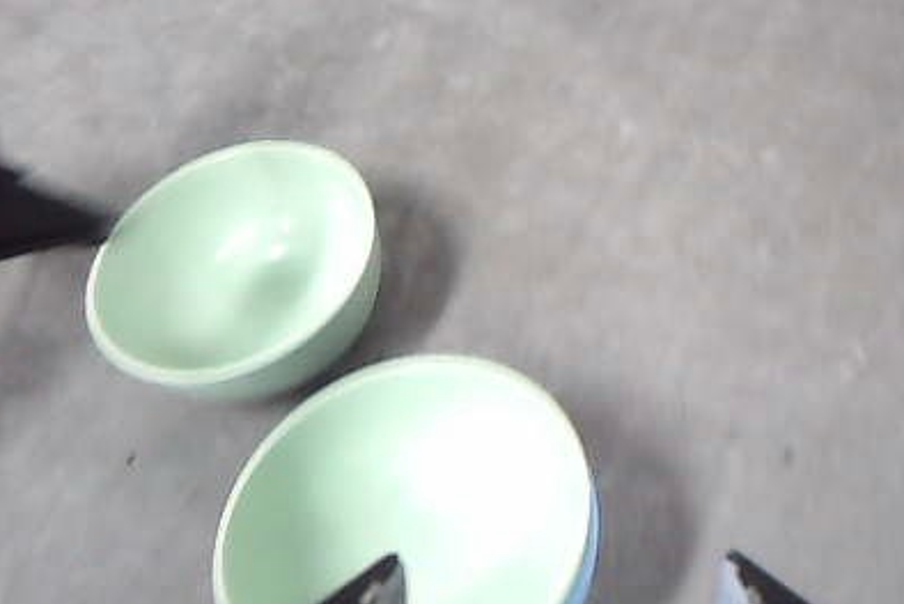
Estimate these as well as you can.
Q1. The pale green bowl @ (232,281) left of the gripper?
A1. yes

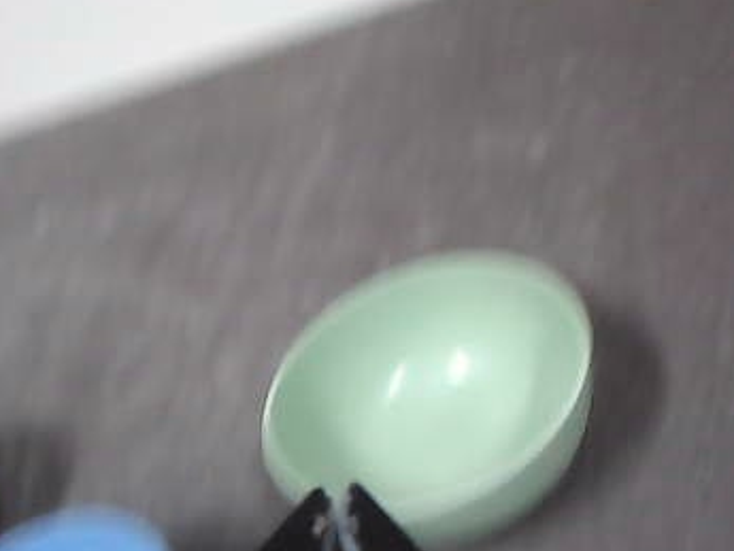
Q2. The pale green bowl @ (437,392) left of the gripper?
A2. no

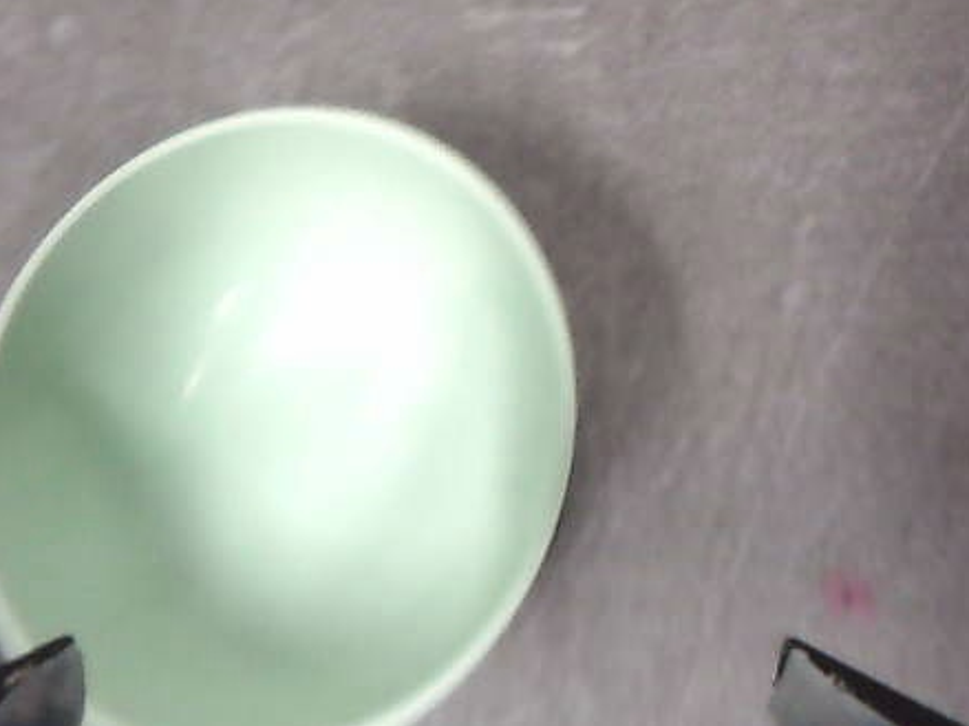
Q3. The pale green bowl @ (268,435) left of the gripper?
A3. yes

